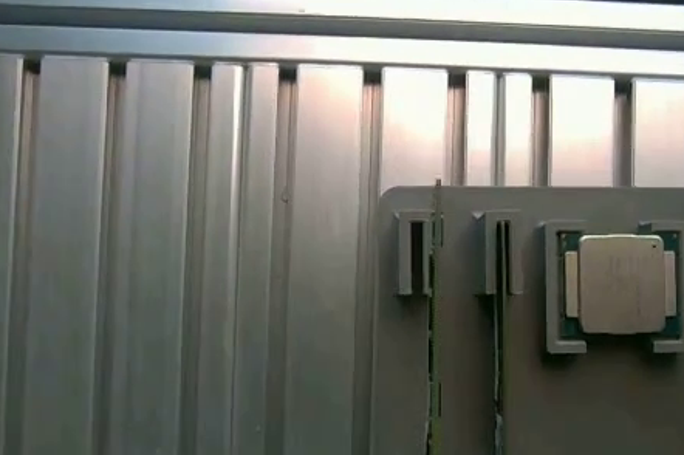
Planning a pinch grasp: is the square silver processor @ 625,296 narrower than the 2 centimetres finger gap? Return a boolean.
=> False
